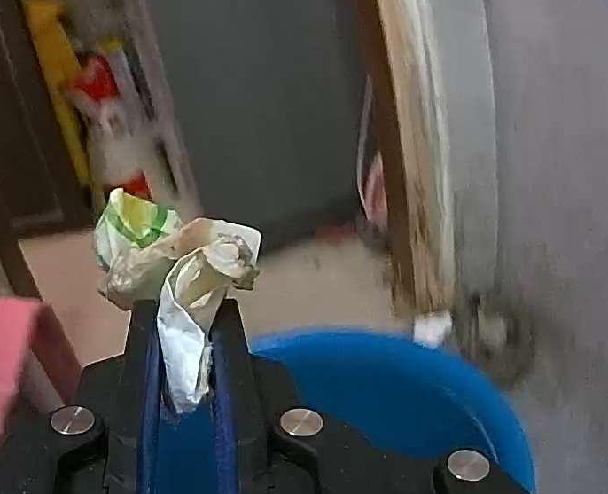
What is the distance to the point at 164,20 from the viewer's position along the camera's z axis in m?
0.941

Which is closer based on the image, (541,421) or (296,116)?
(541,421)

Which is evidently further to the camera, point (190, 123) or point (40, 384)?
point (190, 123)

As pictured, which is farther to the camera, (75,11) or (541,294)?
(75,11)

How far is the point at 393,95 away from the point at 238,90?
0.369 m

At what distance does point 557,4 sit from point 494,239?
438 millimetres

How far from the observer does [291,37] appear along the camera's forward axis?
104.2cm

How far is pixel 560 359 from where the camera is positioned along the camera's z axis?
789 mm

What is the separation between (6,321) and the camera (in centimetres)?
30.8

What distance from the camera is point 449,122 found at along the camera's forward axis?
0.795 metres

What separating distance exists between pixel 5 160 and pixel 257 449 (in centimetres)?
157.1

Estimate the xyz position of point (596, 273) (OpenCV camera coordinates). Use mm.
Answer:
(398, 47, 660)

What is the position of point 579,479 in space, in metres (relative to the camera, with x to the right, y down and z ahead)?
(0.463, 0.379, 0.746)

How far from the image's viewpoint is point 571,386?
77.0cm

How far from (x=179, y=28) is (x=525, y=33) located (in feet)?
2.093

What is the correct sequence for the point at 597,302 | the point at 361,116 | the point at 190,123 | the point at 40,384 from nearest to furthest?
the point at 40,384
the point at 597,302
the point at 190,123
the point at 361,116

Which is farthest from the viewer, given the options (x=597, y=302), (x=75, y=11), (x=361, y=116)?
(x=75, y=11)

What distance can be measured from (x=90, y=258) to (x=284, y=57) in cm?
75.1

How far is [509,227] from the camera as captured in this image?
86.2 centimetres

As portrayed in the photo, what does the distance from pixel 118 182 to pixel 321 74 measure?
774 millimetres

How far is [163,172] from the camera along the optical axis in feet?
5.322

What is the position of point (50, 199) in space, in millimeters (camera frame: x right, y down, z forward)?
(-743, -129, 1476)

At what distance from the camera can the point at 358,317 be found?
1.028 m
